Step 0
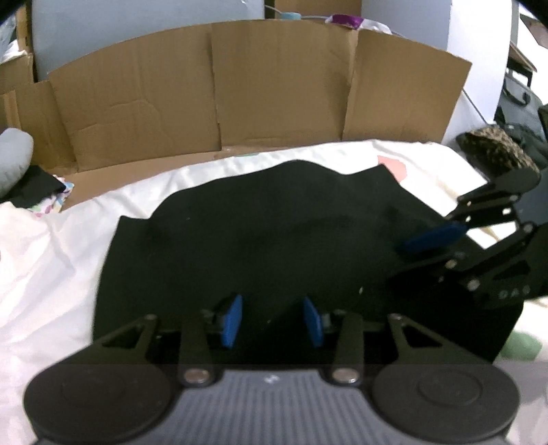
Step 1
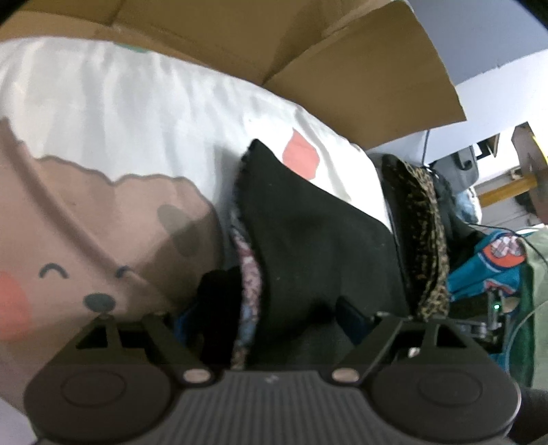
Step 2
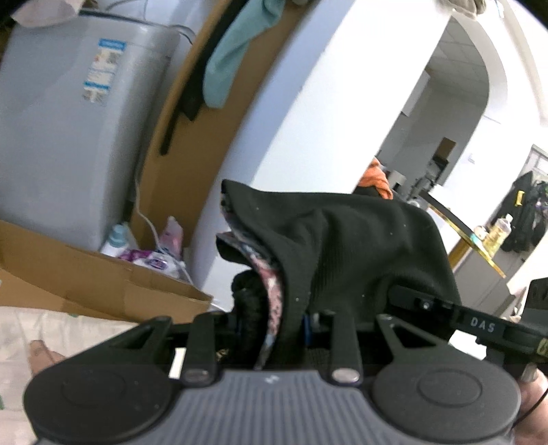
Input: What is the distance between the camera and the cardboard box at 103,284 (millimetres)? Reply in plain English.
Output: 512 mm from the camera.
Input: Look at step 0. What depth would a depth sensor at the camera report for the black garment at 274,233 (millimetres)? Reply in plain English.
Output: The depth is 189 mm.
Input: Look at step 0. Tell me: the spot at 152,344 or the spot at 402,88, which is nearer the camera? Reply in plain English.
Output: The spot at 152,344 is the nearer one.
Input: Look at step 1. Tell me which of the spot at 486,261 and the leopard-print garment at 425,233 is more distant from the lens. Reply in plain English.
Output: The spot at 486,261 is further.
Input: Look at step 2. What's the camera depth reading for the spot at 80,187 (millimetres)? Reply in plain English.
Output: It's 432 mm away.
